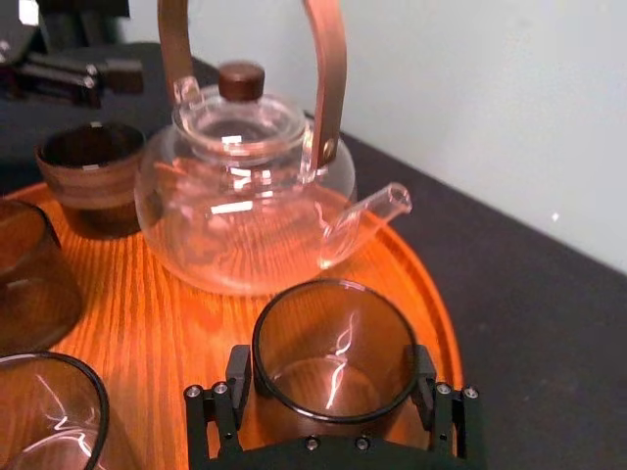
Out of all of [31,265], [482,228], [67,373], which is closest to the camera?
[67,373]

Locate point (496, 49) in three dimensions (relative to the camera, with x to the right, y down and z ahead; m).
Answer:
(0.145, -0.155, 0.308)

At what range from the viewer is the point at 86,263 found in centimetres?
26.1

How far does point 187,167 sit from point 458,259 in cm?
20.4

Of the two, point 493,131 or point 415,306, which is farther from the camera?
point 493,131

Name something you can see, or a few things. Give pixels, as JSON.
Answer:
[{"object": "glass", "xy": [332, 332]}]

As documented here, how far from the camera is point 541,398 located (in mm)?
209

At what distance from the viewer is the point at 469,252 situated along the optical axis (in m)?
0.303

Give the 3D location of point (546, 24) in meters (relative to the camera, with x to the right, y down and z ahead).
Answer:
(0.167, -0.157, 0.277)

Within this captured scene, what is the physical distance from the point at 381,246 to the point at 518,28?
19.6cm

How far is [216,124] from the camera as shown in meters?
0.223

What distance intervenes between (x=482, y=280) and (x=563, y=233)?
0.108 m

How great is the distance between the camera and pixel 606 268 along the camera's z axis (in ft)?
0.973

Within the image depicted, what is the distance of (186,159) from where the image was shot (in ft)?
0.735

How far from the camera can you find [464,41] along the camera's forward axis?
324 millimetres

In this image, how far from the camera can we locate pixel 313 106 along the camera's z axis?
0.494 m

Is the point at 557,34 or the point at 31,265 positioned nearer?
the point at 31,265

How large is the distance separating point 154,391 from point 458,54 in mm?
343
